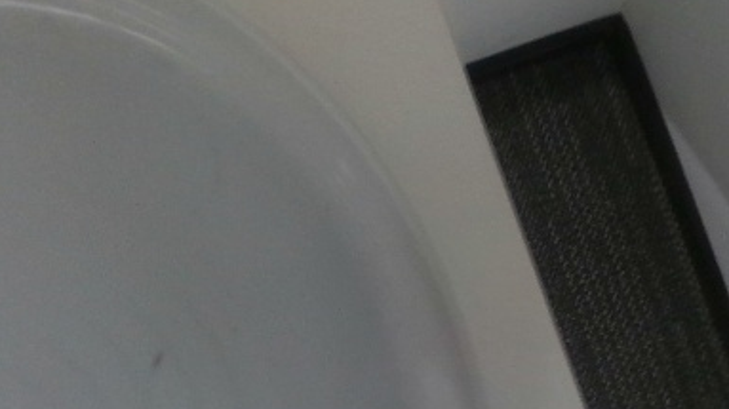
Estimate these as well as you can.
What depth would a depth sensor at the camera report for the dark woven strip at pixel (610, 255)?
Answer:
About 798 millimeters.
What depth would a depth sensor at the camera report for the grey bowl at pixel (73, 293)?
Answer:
About 172 millimeters.
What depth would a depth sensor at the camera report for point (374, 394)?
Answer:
About 157 millimeters.
